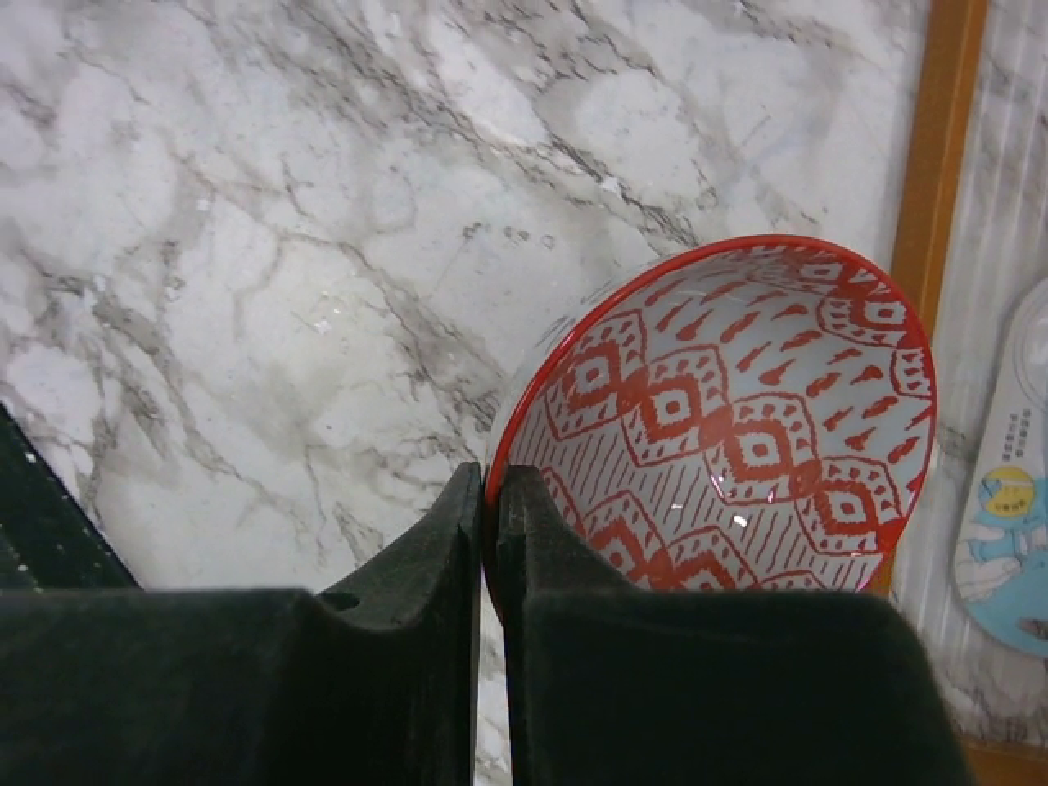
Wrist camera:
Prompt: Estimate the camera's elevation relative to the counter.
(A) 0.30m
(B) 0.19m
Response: A

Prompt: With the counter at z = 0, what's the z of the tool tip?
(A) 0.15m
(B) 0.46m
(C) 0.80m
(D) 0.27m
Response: A

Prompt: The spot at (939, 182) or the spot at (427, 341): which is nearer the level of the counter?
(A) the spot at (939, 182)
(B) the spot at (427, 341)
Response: B

